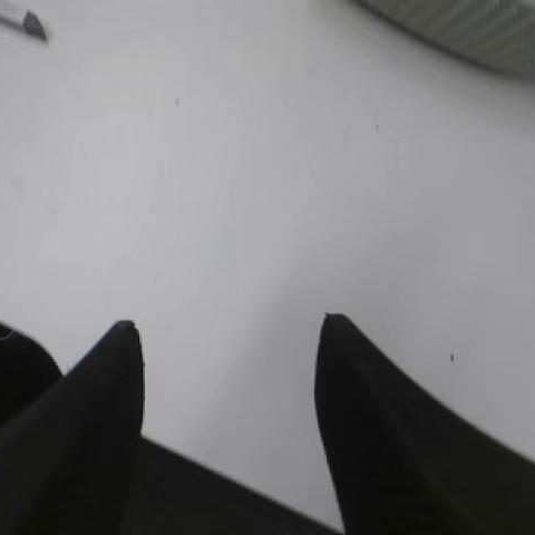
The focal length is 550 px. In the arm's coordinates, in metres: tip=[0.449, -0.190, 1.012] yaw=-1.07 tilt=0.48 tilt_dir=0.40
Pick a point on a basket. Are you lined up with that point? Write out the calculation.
Basket: at (482, 27)
Going straight down, the gripper lands at: (208, 307)
Gap right in the image ~ 0.149 m
Gap up in the image ~ 0.155 m
Image right, in the arm's axes = (cos(yaw), sin(yaw)) = (cos(-1.07), sin(-1.07)) = (0.480, -0.877)
Image up, in the arm's axes = (-sin(yaw), cos(yaw)) = (0.877, 0.480)
Move = gap right * image right + gap up * image up = 0.149 * (0.480, -0.877) + 0.155 * (0.877, 0.480) = (0.207, -0.056) m
Goal = tip + move = (0.449, -0.190) + (0.207, -0.056) = (0.656, -0.246) m
Length of the move = sqrt(0.207**2 + (-0.056)**2) = 0.214 m
Lined up (within 0.02 m)? 0.214 >= 0.02, so no
